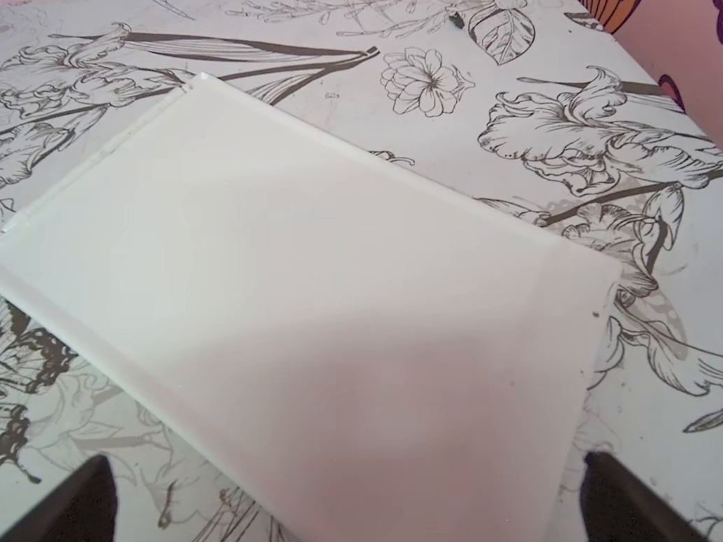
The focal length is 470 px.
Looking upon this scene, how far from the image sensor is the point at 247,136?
25.8 centimetres

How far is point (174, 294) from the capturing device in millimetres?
205

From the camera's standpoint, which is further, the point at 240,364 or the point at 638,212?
the point at 638,212

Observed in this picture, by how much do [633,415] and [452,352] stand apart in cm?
6.7

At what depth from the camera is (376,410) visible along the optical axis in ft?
0.598

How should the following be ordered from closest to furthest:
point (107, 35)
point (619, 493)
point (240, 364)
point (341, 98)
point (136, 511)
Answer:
point (619, 493)
point (136, 511)
point (240, 364)
point (341, 98)
point (107, 35)

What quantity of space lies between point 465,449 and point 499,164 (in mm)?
139

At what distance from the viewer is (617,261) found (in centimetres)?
21.7

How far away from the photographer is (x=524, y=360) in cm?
19.3

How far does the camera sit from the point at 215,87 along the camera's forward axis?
0.280 metres

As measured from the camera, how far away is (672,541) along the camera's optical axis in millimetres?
77

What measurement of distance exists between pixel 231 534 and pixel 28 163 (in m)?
0.210

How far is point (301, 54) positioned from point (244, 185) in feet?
0.372

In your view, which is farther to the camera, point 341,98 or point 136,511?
point 341,98

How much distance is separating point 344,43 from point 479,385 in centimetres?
22.7

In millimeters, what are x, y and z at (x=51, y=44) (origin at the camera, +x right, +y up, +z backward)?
(-213, 145, -304)

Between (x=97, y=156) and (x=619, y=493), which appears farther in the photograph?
(x=97, y=156)

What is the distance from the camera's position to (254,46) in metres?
0.305

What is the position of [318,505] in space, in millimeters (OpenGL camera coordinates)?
(-15, -72, -166)

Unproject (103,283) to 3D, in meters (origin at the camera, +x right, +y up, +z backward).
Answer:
(-0.114, -0.005, -0.207)

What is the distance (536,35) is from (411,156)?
0.144 m

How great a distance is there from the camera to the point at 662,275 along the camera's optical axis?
0.705 feet

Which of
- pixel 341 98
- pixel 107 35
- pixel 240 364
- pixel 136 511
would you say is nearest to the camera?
pixel 136 511
